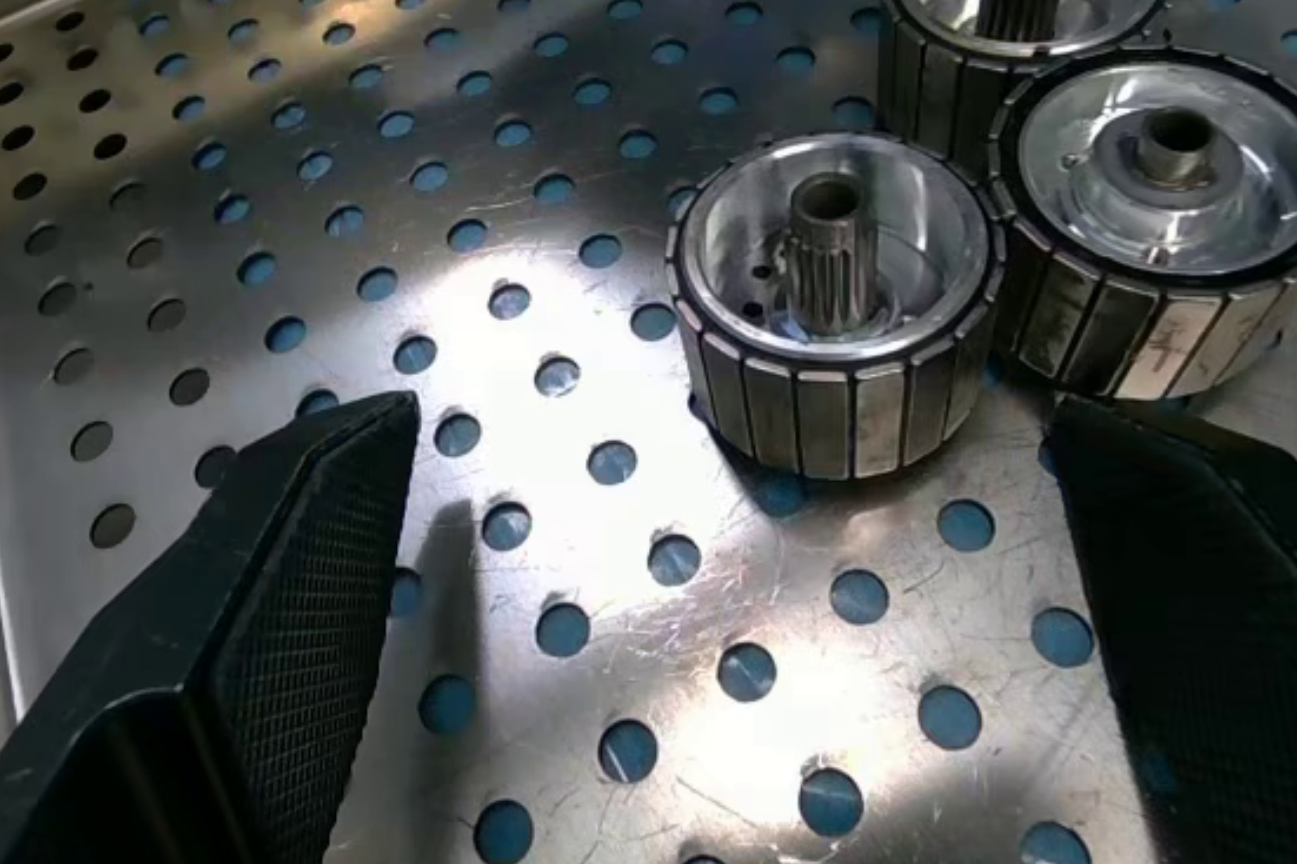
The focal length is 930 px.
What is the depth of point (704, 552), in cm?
11.2
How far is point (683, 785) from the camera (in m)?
0.098
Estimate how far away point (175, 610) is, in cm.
6.1
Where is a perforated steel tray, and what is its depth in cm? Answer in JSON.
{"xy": [349, 118], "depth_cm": 16.1}
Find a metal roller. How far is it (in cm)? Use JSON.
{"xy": [1175, 191], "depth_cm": 10.2}
